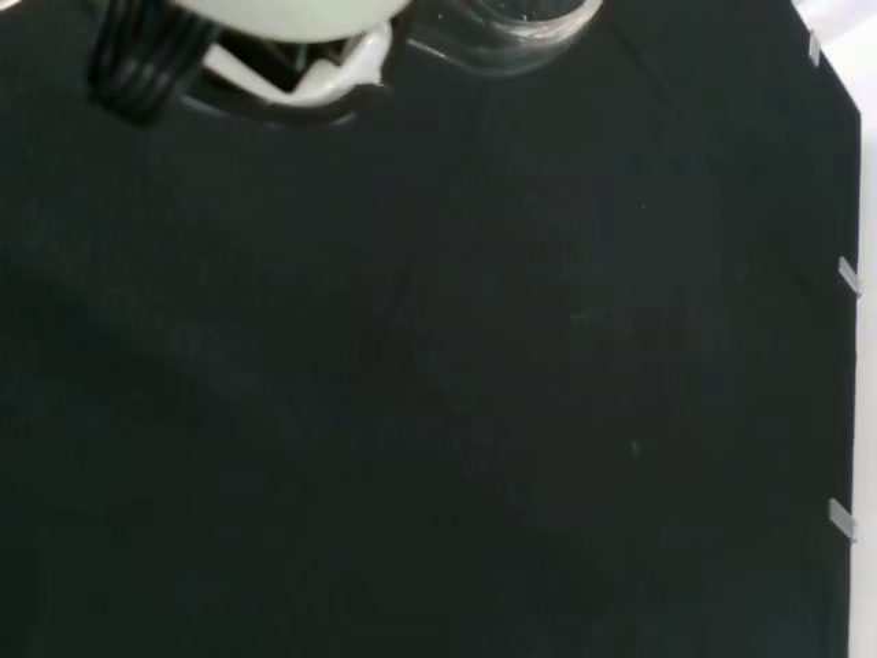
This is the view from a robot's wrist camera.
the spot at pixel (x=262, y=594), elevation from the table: 0.0 cm
